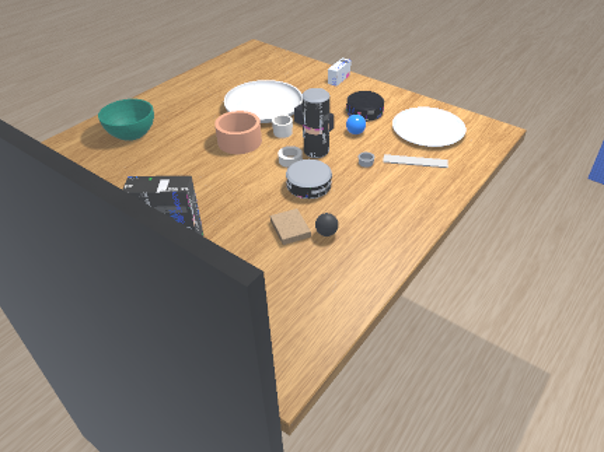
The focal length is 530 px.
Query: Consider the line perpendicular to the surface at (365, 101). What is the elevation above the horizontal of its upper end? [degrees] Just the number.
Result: 88
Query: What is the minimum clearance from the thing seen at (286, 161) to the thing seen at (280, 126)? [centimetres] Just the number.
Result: 6
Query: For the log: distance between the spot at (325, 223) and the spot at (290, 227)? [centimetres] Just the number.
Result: 6
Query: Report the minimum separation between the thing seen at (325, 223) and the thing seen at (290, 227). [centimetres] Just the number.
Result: 1
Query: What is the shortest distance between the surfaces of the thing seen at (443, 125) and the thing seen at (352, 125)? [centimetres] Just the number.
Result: 6
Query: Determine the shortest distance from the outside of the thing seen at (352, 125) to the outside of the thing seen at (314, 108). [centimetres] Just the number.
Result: 6
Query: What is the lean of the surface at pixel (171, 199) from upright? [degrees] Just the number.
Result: 2
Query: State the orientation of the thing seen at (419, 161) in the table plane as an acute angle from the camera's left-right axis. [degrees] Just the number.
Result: 10
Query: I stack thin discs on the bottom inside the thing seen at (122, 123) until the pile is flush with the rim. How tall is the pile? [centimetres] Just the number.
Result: 5
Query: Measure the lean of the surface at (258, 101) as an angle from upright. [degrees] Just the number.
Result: 90
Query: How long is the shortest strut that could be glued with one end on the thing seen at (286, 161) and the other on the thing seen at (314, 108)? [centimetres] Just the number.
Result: 1
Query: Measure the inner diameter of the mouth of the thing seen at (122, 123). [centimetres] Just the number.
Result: 10
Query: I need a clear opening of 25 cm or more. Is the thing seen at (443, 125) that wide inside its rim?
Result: No.
